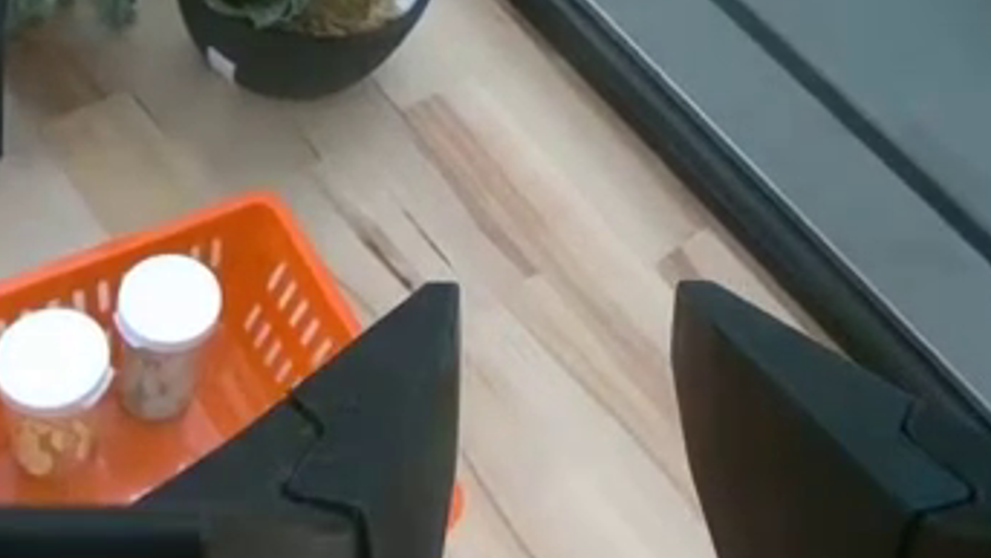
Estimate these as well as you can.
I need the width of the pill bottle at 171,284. It's about 2.3 centimeters across.
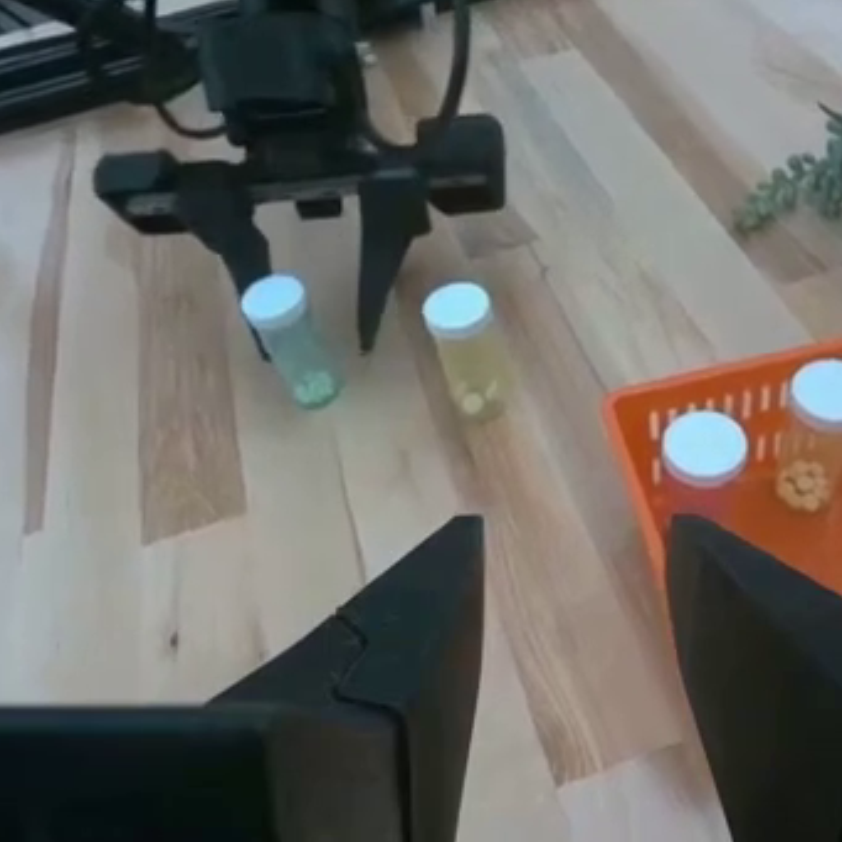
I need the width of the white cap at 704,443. It's about 2.6 centimeters across.
